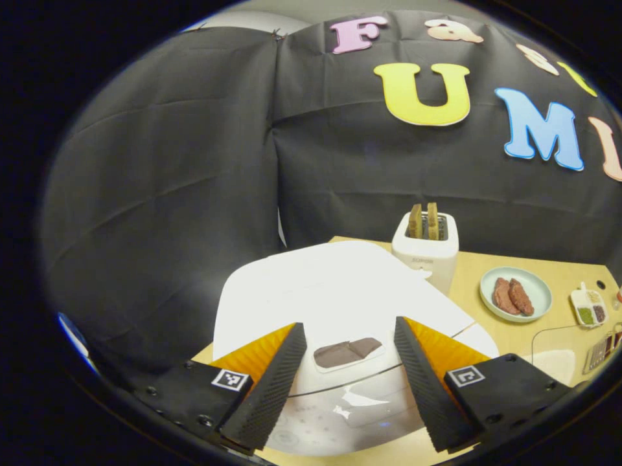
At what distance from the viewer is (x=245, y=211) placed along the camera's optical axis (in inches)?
36.39

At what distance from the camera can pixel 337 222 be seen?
0.90m

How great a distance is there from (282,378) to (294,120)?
990 mm

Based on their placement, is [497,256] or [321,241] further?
[321,241]

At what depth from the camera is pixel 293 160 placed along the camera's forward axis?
0.90m

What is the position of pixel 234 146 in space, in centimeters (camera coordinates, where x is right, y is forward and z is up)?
(-35.6, 80.3, 42.9)

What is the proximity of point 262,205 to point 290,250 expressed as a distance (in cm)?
33.4

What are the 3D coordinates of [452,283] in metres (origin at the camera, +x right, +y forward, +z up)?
(0.376, 0.445, -0.158)

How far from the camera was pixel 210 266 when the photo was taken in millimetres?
816

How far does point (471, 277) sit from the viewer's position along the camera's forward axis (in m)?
0.44

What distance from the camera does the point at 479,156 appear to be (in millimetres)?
454

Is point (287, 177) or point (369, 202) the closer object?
point (369, 202)

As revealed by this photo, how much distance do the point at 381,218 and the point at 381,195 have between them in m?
0.11

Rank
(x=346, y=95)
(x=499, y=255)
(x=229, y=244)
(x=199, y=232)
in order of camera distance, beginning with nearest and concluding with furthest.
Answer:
(x=499, y=255) < (x=346, y=95) < (x=199, y=232) < (x=229, y=244)

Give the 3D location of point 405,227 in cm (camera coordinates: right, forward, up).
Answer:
(21.9, 44.5, 1.5)

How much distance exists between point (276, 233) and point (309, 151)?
1.646ft

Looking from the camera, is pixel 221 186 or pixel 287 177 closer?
pixel 221 186

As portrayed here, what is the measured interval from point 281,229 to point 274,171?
14.13 inches

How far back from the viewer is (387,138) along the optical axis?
62.4 cm

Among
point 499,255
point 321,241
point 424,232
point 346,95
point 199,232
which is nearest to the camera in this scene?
point 424,232

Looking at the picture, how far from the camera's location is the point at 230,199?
850 mm

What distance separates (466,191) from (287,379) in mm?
729

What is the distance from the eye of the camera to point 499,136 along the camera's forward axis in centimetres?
37.4
